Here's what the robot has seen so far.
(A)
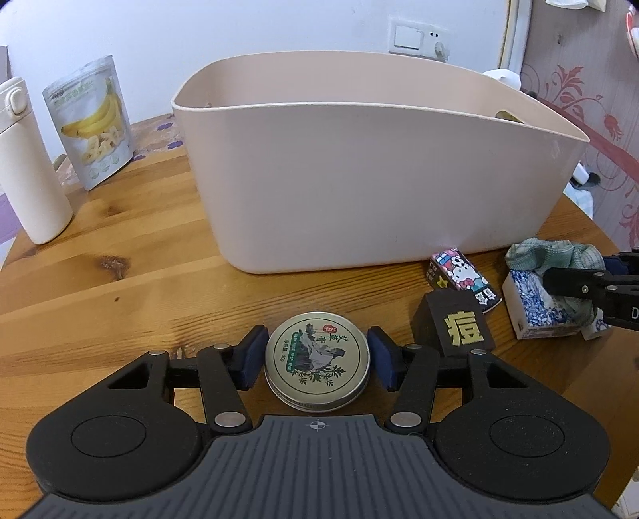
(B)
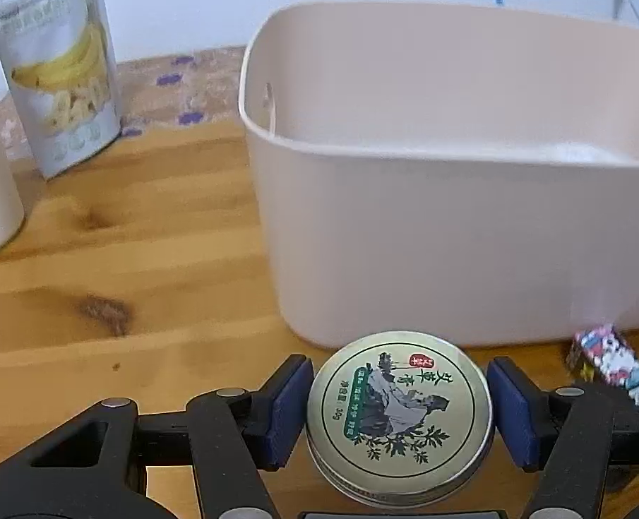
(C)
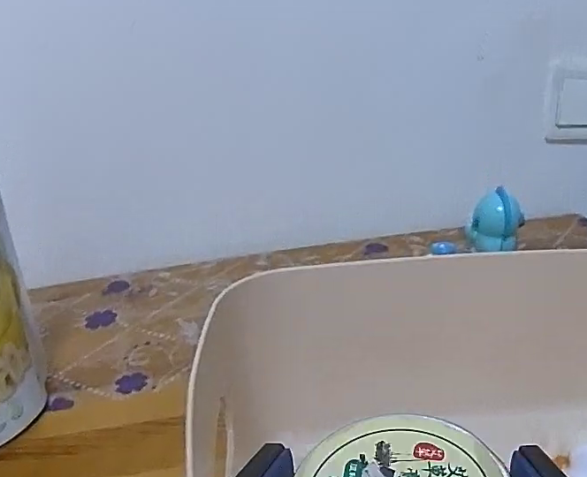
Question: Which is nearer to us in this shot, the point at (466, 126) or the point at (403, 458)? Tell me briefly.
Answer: That would be the point at (403, 458).

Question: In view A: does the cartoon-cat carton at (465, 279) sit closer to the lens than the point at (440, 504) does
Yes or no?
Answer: No

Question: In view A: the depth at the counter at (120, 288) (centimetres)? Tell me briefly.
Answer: It's about 18.9 cm away.

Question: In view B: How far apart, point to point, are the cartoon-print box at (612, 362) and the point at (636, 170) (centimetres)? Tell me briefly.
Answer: Around 9.8 cm, point to point.

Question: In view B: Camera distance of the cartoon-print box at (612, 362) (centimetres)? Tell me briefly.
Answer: It's 21.2 cm away.

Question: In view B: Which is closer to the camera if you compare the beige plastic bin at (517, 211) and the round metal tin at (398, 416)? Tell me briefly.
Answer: It looks like the round metal tin is nearer.

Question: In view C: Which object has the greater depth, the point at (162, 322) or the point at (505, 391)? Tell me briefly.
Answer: I think the point at (162, 322).

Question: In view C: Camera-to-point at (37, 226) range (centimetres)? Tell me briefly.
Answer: Estimated at 59.0 cm.

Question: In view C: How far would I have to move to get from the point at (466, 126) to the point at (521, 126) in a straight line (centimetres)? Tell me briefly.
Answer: Estimated: 6.6 cm.

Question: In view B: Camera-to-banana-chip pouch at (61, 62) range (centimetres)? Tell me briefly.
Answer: Close to 35.3 cm.

